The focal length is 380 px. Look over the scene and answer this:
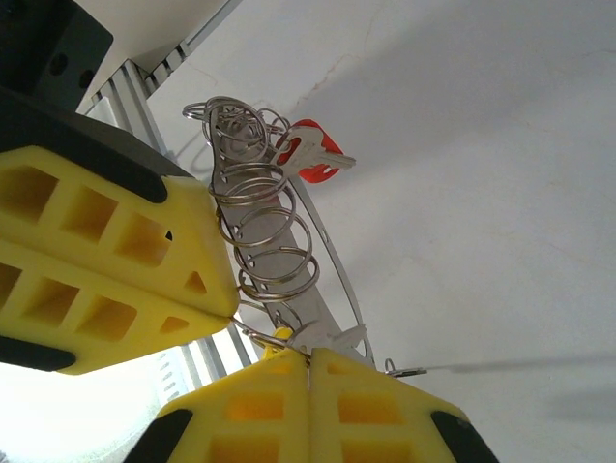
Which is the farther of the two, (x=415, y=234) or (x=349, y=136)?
(x=349, y=136)

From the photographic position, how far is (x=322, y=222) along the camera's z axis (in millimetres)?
356

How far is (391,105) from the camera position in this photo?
353 mm

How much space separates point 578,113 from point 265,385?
1.037 ft

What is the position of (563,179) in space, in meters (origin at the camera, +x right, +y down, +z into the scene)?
(0.185, -0.037, 0.274)

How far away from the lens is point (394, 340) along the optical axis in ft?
0.985

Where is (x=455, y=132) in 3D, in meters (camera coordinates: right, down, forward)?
(0.124, -0.083, 0.319)

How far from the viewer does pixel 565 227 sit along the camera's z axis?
0.873 feet

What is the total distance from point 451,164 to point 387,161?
0.181 feet

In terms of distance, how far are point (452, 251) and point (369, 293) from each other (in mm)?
74

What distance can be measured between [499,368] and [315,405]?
247mm

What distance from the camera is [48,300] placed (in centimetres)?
8.2

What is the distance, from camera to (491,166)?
11.77 inches

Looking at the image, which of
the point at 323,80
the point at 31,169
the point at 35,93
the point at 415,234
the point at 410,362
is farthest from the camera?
the point at 323,80

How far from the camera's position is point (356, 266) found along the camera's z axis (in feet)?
1.082

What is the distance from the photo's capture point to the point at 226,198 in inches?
4.17

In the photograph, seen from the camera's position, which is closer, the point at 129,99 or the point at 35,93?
the point at 35,93

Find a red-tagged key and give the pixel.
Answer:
(312, 159)
